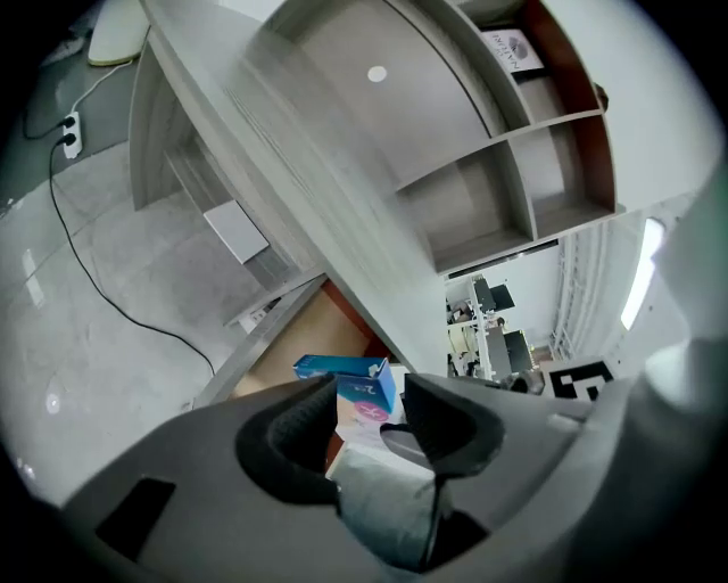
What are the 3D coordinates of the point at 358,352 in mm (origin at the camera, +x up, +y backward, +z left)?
(-119, -327, 14)

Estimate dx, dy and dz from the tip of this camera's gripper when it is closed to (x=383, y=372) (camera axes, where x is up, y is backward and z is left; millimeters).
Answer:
(-5, -7, -5)

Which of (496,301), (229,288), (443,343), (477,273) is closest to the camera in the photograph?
(443,343)

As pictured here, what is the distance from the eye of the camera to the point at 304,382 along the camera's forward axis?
0.257ft

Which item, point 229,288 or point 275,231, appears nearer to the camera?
point 275,231

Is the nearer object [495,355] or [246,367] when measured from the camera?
[246,367]

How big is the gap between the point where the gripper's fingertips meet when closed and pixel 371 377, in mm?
7

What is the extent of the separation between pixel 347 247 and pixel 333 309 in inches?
6.38

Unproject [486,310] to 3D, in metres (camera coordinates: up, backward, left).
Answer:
(-0.312, -2.601, -2.071)

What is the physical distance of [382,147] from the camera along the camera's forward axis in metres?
0.408

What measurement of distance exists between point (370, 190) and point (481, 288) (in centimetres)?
350.1

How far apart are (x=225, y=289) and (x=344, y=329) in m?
0.676

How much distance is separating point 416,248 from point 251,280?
0.769 m

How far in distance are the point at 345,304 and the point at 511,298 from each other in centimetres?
338.0

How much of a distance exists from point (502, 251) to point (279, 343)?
21.10 inches

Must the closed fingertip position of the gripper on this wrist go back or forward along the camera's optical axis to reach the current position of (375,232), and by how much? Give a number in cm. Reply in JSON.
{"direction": "forward", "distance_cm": 10.8}

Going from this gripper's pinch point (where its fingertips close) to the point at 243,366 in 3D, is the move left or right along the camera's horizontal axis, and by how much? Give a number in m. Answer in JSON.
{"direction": "left", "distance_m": 0.125}

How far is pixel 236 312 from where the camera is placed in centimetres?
65.8

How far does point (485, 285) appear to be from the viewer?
2943 mm

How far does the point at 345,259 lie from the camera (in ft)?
0.496

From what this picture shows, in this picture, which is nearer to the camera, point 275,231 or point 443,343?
point 275,231

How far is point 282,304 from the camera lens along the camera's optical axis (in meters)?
0.203

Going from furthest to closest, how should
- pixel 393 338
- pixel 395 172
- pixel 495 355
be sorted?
pixel 495 355 > pixel 395 172 > pixel 393 338

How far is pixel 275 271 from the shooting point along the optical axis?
55.7 centimetres

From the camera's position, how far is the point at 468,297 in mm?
3655

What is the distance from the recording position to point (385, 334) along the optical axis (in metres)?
0.173

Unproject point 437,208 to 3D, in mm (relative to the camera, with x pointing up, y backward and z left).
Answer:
(258, -479, -221)
